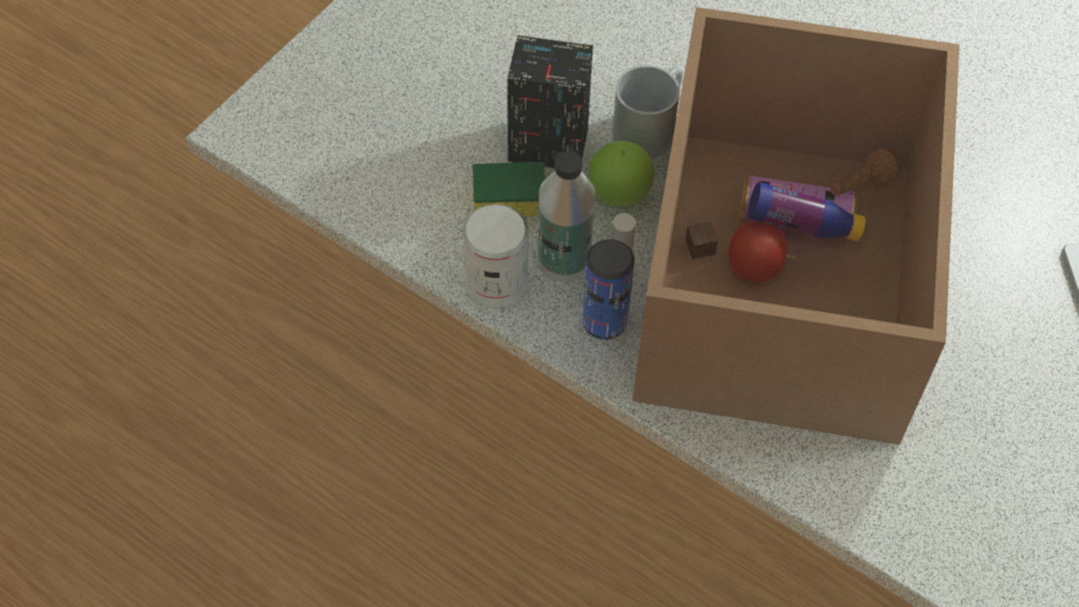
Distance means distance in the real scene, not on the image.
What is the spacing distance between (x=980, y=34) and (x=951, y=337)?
1.583 ft

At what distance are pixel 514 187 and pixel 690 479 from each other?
801mm

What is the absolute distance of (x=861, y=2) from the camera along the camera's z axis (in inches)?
82.04

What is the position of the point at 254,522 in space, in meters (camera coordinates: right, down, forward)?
(-0.446, 0.343, 2.439)

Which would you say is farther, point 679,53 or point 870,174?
point 679,53

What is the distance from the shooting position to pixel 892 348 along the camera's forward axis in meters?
1.566

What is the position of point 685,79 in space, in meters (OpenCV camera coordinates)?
(0.162, -0.248, 1.719)

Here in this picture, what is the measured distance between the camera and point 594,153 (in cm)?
194.1

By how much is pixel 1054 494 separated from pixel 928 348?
27.6 centimetres

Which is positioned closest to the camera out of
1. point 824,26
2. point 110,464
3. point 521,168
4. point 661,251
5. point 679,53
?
point 661,251

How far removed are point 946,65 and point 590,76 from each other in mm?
411

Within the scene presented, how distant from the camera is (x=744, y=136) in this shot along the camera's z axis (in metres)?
1.933

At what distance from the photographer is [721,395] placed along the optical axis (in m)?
1.706

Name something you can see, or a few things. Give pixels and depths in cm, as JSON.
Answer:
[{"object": "bottle", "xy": [802, 213], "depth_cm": 177.6}]

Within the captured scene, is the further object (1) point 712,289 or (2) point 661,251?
(1) point 712,289

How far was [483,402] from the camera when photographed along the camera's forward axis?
2560 millimetres

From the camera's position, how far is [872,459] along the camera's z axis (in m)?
1.716

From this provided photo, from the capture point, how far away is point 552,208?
1725 mm
